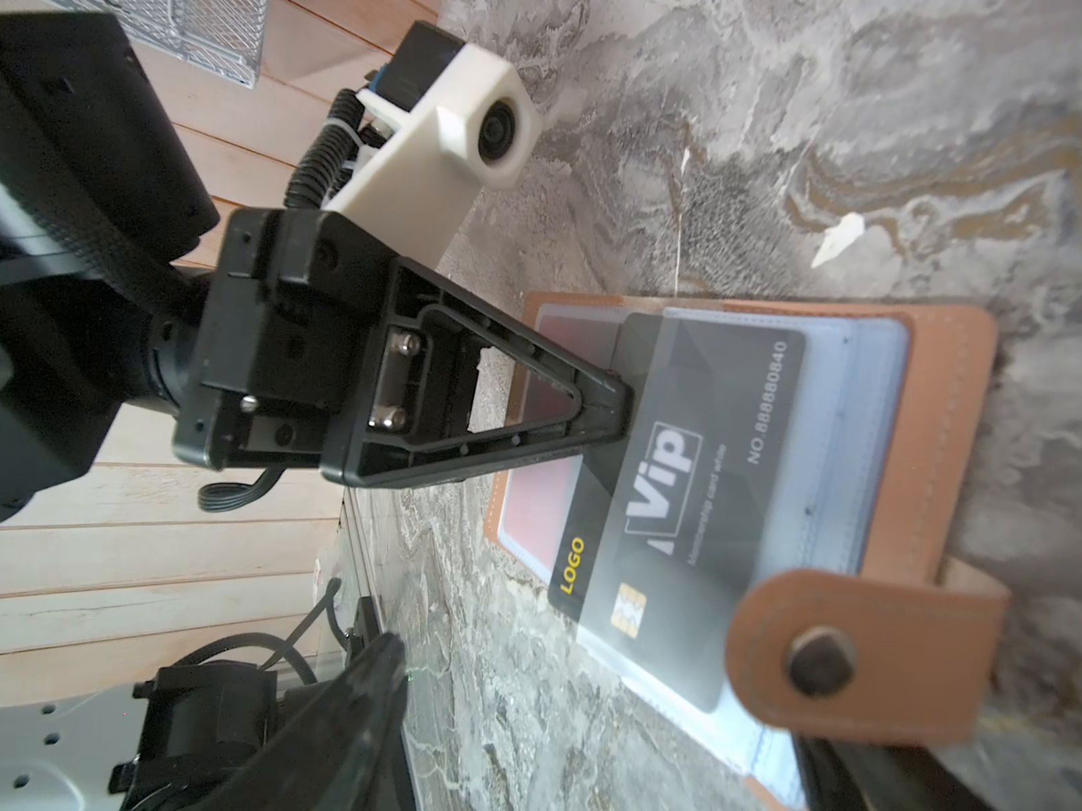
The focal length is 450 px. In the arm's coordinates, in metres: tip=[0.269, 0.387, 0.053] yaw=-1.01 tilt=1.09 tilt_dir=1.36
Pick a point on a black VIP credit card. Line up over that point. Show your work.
Black VIP credit card: at (659, 547)
Spot straight below the gripper: (696, 634)
Error right in the picture ~ -0.011 m
Error up in the picture ~ 0.019 m
Picture right, in the arm's axes = (cos(yaw), sin(yaw)) = (cos(-1.01), sin(-1.01)) = (0.532, -0.847)
Picture up, in the arm's axes = (-sin(yaw), cos(yaw)) = (0.847, 0.532)
Move = error right * picture right + error up * picture up = -0.011 * (0.532, -0.847) + 0.019 * (0.847, 0.532) = (0.010, 0.019) m
New position = tip + move = (0.269, 0.387) + (0.010, 0.019) = (0.279, 0.406) m
Distance to move = sqrt(0.010**2 + 0.019**2) = 0.021 m
Lined up before moving (within 0.02 m)? 0.021 >= 0.02, so no
